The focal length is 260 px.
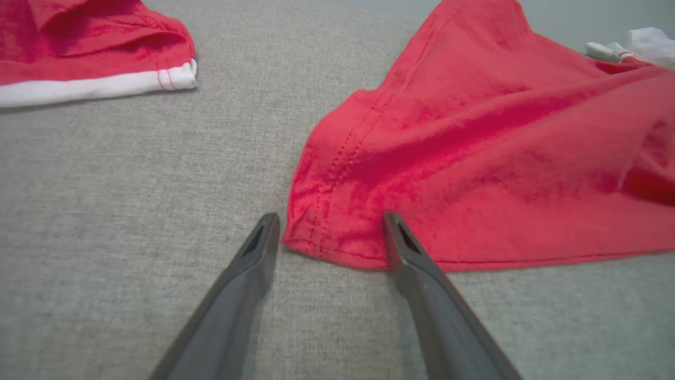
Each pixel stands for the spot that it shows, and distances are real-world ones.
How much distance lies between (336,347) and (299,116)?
0.106 m

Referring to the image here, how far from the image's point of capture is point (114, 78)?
0.124m

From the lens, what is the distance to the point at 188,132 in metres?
0.118

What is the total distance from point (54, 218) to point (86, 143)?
38mm

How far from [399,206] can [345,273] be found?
3.7 centimetres

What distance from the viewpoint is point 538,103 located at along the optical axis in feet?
0.471

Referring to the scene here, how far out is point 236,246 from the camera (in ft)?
0.306

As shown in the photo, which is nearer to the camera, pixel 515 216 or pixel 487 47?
pixel 515 216

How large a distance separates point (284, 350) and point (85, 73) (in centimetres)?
16.9

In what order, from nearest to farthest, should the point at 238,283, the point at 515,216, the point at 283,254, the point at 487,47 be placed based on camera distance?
the point at 238,283 < the point at 283,254 < the point at 515,216 < the point at 487,47

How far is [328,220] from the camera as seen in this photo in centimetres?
10.1

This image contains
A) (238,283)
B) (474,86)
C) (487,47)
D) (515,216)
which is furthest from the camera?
(487,47)

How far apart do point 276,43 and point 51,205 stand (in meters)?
0.158

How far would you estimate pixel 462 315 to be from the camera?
63 mm

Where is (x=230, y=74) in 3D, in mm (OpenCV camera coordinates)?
(-63, -75, 148)

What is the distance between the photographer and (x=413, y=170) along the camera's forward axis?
11.8 cm

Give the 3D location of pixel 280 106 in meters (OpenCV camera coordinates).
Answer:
(-0.031, -0.051, 0.137)

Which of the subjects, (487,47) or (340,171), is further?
(487,47)

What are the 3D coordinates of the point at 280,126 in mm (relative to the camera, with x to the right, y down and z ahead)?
(-28, -37, 128)

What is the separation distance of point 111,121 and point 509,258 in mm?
189

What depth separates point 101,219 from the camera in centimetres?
9.2

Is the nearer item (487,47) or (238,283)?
(238,283)

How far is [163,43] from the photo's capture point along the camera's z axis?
0.147 metres
